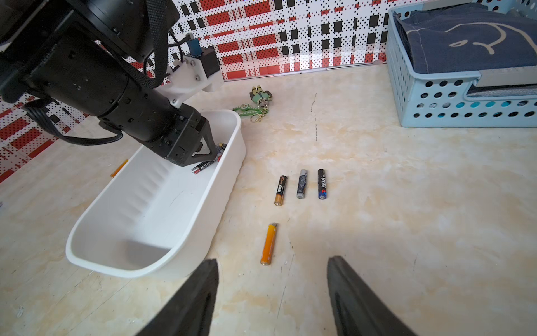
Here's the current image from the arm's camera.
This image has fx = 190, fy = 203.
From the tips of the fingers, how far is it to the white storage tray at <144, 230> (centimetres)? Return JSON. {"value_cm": 26.6}
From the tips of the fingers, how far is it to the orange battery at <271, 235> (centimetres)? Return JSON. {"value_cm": 13.5}
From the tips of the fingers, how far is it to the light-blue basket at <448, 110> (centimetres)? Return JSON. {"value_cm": 31.6}
